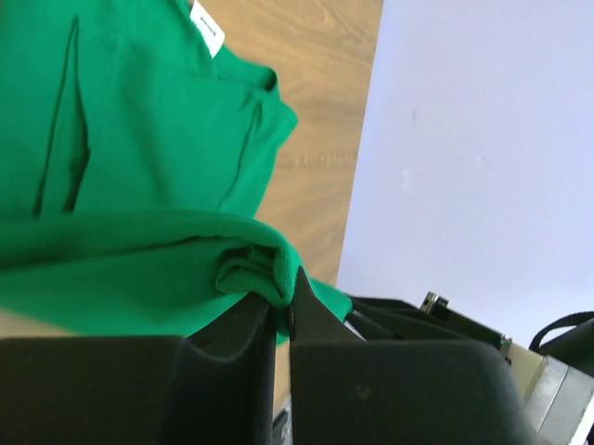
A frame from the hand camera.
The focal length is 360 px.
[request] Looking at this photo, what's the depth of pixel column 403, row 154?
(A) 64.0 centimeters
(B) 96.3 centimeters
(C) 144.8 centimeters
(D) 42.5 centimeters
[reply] A
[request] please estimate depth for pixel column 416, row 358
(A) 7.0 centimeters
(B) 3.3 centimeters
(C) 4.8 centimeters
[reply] B
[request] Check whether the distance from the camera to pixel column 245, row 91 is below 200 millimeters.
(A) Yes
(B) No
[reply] B
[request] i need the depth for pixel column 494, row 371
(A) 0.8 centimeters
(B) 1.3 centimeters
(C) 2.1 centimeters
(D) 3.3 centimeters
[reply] D
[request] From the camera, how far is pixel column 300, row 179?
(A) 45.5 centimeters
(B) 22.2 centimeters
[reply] A
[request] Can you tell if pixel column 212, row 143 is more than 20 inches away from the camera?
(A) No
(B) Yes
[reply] A
